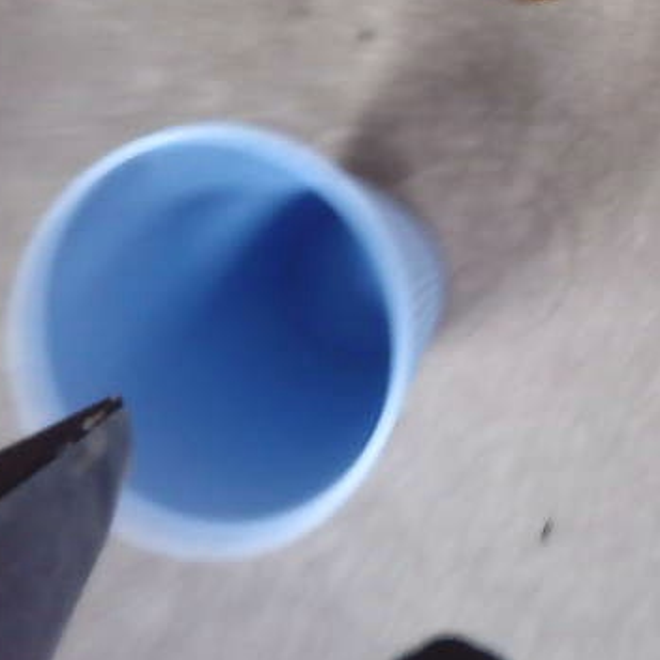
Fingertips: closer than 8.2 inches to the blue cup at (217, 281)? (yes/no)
Yes.
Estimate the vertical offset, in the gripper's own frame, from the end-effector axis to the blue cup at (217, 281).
Down: 0.8 inches.
